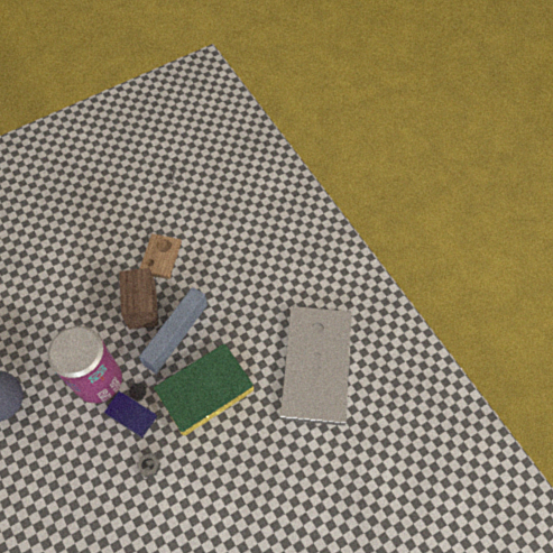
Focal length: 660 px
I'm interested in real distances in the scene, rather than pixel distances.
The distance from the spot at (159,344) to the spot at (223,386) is 10.3 centimeters.
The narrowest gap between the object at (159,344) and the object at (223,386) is 2.3 centimeters.
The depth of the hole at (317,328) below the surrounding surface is 0.6 centimeters.
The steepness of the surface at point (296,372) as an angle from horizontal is 0 degrees.
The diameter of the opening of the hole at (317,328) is 1.8 centimeters.
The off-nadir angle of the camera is 26 degrees.
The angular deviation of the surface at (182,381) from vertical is 90 degrees.
